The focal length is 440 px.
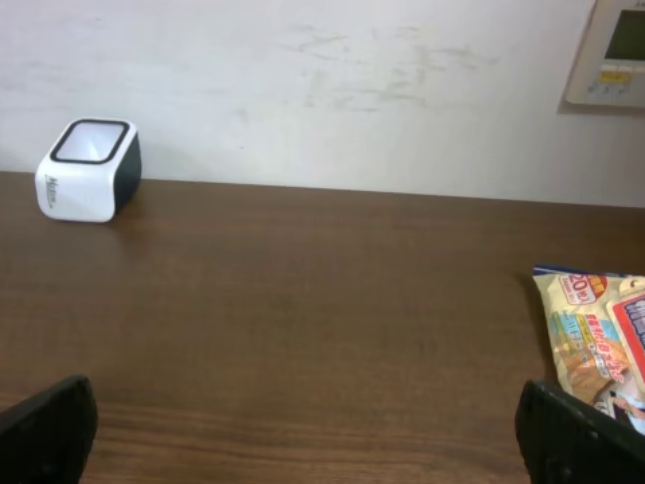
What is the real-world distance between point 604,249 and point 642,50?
0.808 ft

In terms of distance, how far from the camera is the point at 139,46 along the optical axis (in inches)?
21.00

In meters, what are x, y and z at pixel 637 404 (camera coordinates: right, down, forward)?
(0.212, 0.109, 0.300)

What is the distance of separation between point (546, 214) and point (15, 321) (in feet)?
2.052

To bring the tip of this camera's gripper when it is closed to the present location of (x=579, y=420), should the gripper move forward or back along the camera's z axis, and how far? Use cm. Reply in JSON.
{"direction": "back", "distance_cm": 1.9}

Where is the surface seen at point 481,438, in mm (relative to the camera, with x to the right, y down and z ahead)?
(104, 129, 289)

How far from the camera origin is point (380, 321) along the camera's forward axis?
38.3 cm

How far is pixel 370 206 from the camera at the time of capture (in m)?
0.589

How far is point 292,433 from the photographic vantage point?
0.919ft

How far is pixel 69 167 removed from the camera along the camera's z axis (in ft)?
1.555

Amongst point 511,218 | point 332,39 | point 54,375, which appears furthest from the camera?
point 511,218

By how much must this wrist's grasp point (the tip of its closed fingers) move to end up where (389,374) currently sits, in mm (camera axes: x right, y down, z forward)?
(54, 65, 236)

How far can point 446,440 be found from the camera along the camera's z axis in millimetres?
287

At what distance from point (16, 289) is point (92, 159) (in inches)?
6.92

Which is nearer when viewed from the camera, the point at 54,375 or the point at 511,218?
the point at 54,375

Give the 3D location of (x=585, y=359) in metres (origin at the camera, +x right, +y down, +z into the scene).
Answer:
(0.193, 0.087, 0.328)

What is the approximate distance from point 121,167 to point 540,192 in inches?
22.30

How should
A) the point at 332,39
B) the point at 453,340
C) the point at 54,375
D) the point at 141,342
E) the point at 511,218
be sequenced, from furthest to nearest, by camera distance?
the point at 511,218 → the point at 332,39 → the point at 453,340 → the point at 141,342 → the point at 54,375

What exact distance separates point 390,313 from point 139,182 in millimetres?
391

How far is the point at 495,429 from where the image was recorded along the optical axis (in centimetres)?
29.6

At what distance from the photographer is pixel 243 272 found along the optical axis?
0.433 metres

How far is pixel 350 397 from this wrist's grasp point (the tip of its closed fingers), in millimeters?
229

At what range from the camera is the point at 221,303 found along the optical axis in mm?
388

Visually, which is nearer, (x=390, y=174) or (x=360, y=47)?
(x=360, y=47)

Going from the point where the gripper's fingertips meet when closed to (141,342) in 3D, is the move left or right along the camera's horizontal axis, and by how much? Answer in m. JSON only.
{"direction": "left", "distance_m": 0.139}

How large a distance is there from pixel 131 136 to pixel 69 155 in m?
0.073

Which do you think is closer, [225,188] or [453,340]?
[453,340]
